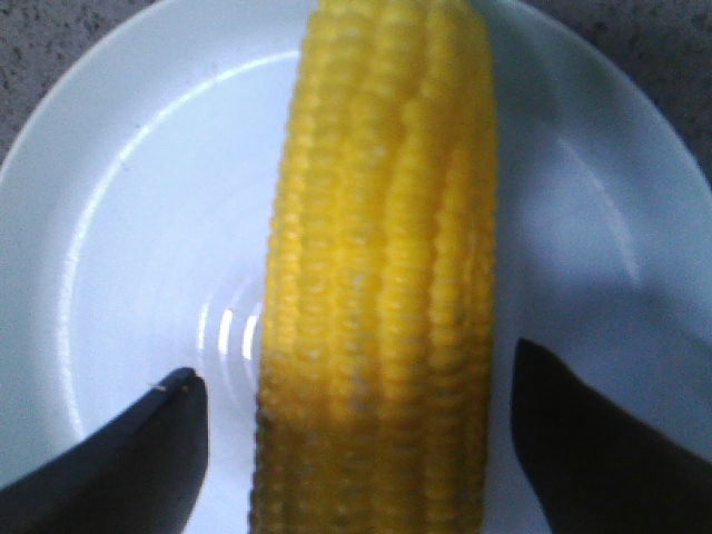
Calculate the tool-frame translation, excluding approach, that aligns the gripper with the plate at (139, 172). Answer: 6.1 cm to the left, 3.9 cm up.
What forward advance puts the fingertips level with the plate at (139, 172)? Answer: 4.9 cm.
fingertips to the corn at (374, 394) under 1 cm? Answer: No.
